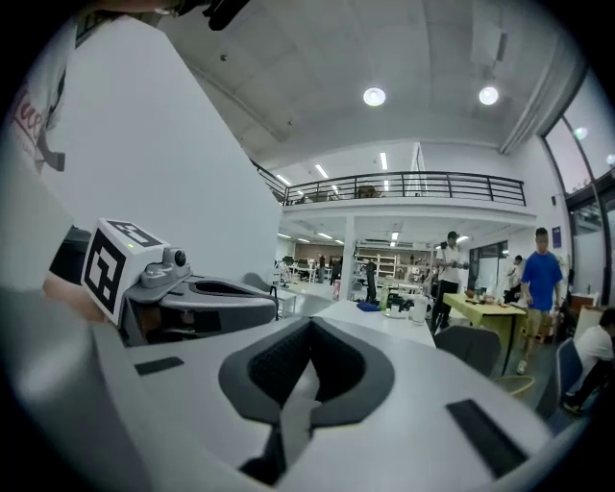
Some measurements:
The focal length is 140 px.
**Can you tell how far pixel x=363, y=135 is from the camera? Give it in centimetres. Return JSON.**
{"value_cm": 383.4}

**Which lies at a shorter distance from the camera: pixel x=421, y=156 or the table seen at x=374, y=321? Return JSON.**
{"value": "table seen at x=374, y=321"}

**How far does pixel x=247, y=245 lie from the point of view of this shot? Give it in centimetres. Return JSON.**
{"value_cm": 212.9}

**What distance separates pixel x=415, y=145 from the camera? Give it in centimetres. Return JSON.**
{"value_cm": 373.9}

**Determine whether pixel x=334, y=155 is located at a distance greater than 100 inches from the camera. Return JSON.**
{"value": true}

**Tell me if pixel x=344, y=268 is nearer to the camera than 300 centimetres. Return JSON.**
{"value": false}

